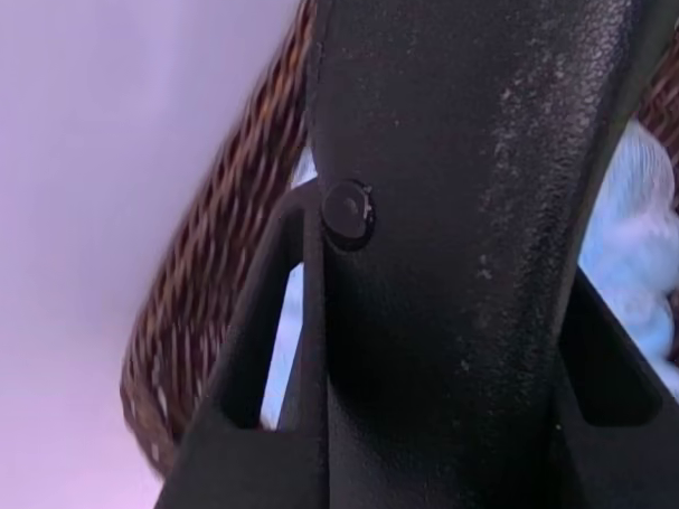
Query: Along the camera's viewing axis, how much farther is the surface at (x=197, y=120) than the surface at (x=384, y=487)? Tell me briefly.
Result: By about 16.9 cm.
